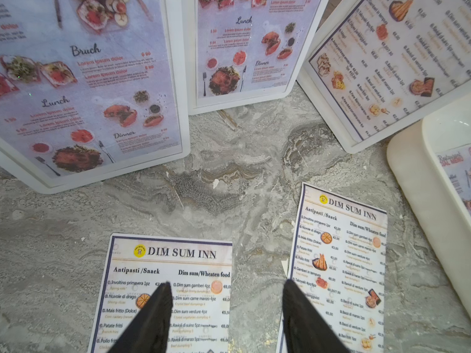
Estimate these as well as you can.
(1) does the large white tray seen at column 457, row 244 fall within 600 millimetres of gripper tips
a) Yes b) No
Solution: a
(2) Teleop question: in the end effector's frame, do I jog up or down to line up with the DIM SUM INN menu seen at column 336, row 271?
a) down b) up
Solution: a
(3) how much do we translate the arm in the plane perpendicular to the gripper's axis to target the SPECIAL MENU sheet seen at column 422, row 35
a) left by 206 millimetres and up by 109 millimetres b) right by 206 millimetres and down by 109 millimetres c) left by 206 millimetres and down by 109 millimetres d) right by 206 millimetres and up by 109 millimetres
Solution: d
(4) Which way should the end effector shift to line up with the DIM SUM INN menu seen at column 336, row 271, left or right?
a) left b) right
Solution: b
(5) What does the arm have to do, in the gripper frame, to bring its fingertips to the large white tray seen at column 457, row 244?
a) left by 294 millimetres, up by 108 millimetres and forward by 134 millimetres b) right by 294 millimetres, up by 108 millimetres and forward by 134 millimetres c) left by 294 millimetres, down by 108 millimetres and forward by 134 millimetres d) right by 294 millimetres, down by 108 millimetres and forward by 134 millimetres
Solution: d
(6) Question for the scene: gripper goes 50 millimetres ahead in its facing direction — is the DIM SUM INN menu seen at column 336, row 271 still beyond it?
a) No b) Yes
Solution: b
